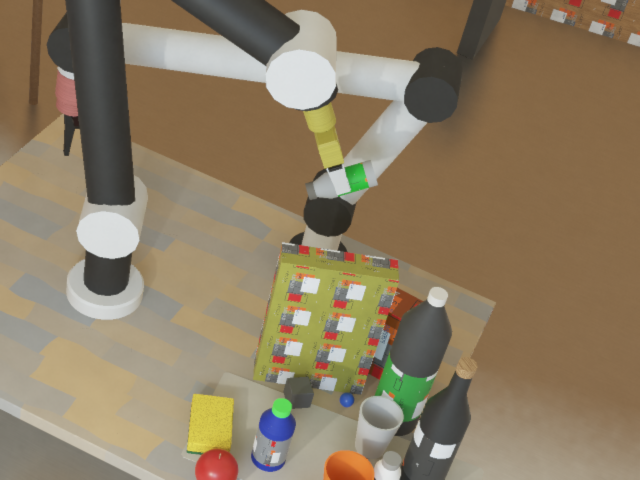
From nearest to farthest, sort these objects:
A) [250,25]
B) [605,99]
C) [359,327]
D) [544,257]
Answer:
1. [250,25]
2. [359,327]
3. [544,257]
4. [605,99]

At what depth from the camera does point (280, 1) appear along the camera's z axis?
437.7 centimetres

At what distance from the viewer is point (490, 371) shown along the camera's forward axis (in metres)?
3.144

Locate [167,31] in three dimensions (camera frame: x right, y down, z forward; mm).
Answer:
(-271, -370, 2073)

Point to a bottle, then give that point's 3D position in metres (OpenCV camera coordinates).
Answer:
(273, 436), at (-0.075, 0.316, 1.881)

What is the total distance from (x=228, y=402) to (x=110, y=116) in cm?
52.5

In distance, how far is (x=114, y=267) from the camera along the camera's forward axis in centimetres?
207.7

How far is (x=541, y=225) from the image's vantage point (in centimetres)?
367.0

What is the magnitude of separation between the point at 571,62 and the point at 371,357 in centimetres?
272.3

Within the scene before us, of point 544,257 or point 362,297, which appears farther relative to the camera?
point 544,257

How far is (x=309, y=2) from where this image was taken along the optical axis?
4414 millimetres

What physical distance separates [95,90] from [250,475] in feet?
2.209

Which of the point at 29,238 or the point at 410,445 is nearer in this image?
the point at 410,445

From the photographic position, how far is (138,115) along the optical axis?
3680 millimetres

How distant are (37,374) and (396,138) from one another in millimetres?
749

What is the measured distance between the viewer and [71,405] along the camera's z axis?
1.965 metres

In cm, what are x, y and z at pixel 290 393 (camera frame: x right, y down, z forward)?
(-5.1, 26.7, 203.4)

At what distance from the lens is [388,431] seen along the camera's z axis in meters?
1.942
